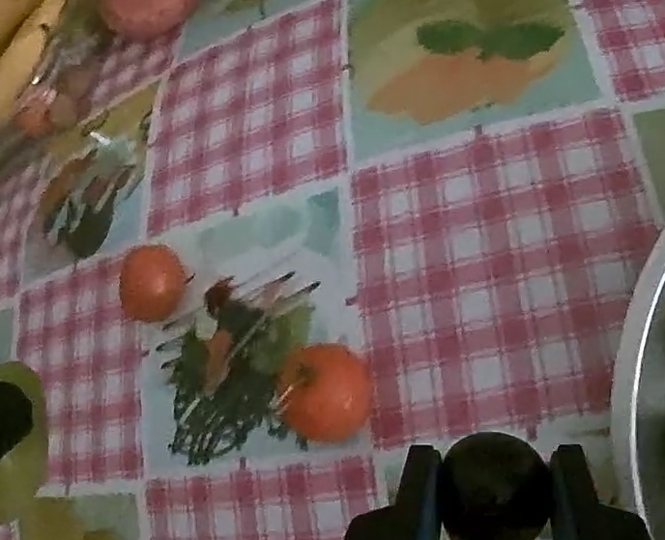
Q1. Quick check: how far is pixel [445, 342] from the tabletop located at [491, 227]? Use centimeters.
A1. approx. 4.9cm

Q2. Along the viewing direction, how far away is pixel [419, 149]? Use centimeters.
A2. approx. 25.6cm

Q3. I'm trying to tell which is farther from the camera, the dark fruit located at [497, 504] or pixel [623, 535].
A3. the dark fruit located at [497, 504]

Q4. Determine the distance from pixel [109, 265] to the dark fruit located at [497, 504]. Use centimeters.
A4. approx. 27.6cm

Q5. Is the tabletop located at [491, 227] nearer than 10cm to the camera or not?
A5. no

